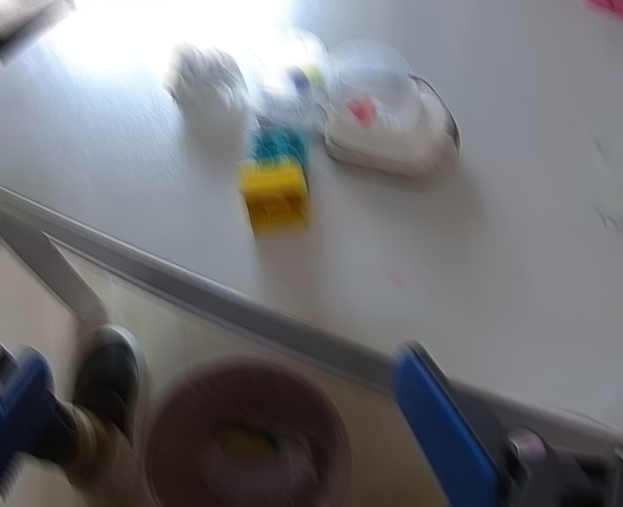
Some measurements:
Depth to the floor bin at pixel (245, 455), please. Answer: It's roughly 55.3 centimeters from the lens.
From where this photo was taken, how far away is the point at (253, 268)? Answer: Its depth is about 22.5 centimeters.
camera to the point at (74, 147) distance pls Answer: About 28.3 centimeters.
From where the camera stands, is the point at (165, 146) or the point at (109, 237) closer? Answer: Looks like the point at (109, 237).
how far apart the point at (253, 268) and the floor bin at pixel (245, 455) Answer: Looks like 43.3 centimeters.
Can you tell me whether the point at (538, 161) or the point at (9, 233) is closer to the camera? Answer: The closer one is the point at (538, 161).
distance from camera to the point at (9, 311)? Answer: Estimated at 68.9 centimeters.
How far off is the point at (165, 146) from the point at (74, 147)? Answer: About 7.9 centimeters, straight-line.
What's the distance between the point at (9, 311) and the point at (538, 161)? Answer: The distance is about 88.0 centimeters.
